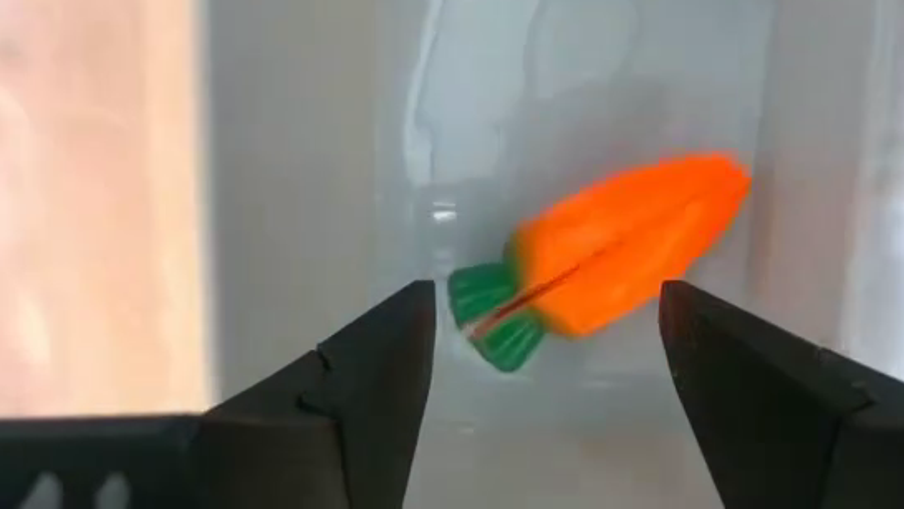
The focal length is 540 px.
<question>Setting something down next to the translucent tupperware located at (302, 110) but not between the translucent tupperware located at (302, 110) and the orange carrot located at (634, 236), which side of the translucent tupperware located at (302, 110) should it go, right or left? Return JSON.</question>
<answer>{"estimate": "left"}</answer>
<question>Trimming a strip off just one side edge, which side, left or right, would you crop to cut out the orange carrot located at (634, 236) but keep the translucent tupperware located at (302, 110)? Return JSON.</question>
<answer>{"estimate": "right"}</answer>
